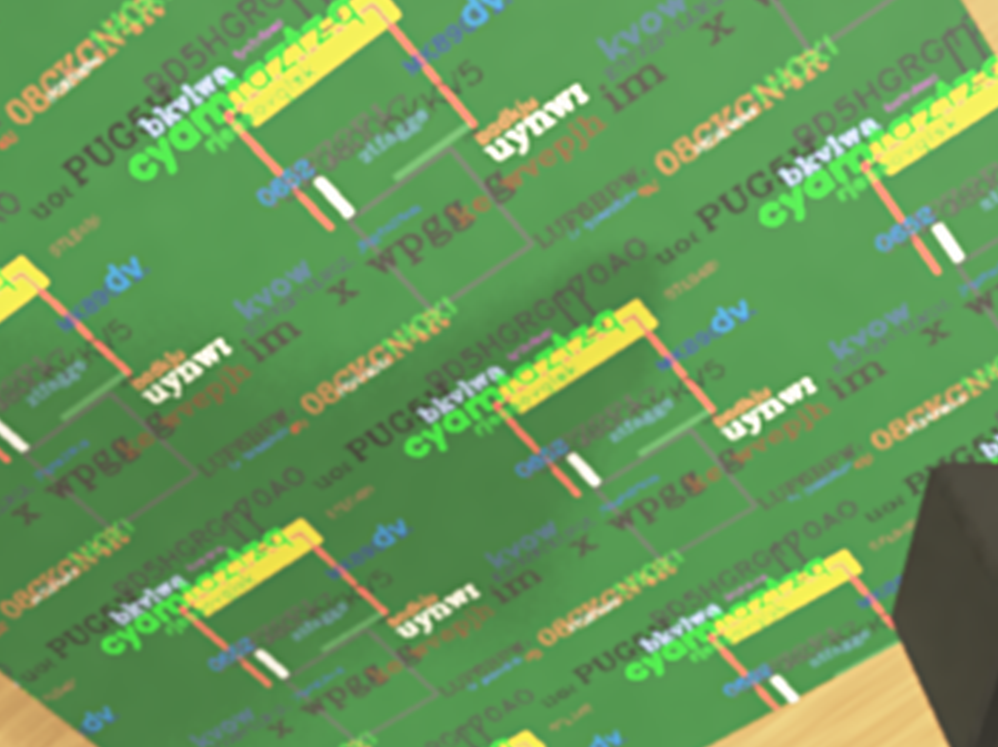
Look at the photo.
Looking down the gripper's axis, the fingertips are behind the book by 2 inches.
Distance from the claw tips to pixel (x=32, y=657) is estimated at 4 inches.
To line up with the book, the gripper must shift left.
